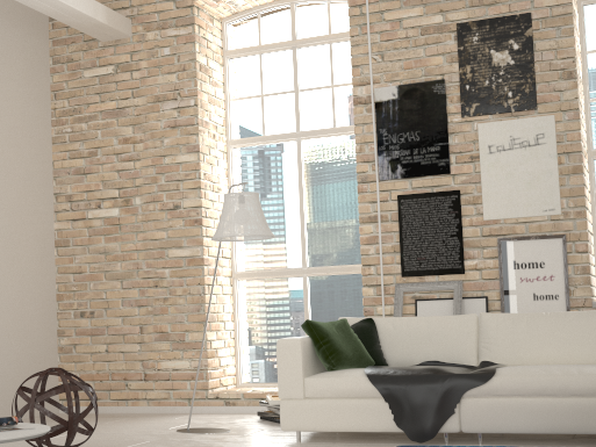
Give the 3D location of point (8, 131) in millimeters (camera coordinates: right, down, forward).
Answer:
(-2606, -831, 9147)

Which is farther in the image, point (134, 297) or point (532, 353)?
point (134, 297)

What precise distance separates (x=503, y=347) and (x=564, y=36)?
277 centimetres

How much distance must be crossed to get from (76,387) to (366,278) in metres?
3.20

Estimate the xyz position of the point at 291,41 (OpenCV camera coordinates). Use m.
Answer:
(-0.08, -1.72, 9.85)

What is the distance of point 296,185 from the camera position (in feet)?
32.0

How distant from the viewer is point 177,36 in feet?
31.1

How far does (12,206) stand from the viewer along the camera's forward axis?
29.9ft

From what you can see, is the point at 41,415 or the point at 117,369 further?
the point at 117,369

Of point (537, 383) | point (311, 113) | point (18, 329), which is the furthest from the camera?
point (311, 113)

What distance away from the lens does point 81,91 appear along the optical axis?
977 centimetres

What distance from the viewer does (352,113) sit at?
31.6ft

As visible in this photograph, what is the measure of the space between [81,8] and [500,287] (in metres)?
4.18

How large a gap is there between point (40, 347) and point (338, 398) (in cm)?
382

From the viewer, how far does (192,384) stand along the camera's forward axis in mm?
9175

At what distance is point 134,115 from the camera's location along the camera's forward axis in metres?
9.58

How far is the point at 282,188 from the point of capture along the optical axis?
9.78m

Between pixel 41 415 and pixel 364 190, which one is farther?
pixel 364 190

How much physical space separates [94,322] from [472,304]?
347 centimetres

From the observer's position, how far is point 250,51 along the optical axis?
9949 millimetres

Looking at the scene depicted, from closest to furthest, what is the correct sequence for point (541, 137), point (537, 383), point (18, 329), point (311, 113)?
point (537, 383), point (541, 137), point (18, 329), point (311, 113)

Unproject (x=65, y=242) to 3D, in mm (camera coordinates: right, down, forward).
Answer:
(-2213, 175, 9702)

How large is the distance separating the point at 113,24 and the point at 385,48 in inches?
96.7
